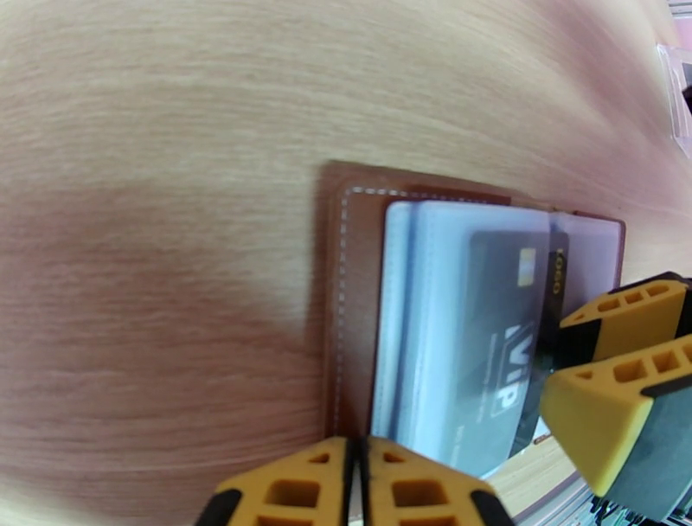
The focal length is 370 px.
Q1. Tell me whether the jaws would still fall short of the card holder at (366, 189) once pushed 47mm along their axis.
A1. no

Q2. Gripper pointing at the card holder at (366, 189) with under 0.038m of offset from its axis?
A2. no

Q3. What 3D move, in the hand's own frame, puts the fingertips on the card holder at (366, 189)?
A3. right 1mm, then up 63mm, then forward 24mm

